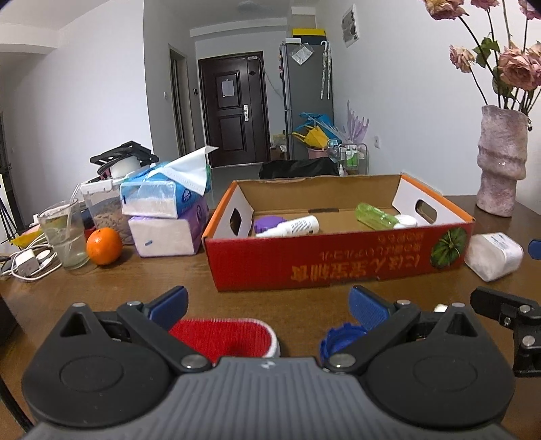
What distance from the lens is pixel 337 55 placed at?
7.052 ft

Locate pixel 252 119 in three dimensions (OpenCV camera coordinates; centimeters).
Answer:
(-30.1, -189.0, 425.7)

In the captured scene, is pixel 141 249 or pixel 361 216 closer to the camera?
pixel 141 249

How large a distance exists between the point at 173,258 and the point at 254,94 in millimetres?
4409

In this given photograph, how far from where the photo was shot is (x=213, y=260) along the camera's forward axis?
0.260m

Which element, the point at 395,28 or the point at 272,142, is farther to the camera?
the point at 272,142

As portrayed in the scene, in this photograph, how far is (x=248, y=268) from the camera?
0.867ft

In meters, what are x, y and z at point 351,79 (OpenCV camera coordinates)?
(0.741, -1.317, 1.922)

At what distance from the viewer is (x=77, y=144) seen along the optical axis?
2.207 metres

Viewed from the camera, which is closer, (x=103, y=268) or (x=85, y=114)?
(x=103, y=268)

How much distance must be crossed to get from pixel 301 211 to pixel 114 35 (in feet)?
9.622

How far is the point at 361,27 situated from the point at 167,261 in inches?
82.09

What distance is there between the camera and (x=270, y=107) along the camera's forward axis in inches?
164.35

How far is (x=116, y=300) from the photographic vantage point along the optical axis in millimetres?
269

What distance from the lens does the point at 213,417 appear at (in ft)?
0.129

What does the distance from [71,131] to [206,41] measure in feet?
9.388

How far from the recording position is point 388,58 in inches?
47.21

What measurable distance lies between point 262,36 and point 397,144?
3.691m

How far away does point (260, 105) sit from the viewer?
4.151 m

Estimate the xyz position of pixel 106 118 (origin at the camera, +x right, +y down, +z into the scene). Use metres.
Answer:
(-1.749, -1.147, 2.135)

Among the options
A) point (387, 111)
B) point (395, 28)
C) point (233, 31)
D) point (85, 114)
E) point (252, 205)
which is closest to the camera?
point (252, 205)

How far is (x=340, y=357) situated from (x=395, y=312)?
0.145 feet

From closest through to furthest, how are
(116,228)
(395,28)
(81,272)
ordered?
1. (81,272)
2. (116,228)
3. (395,28)
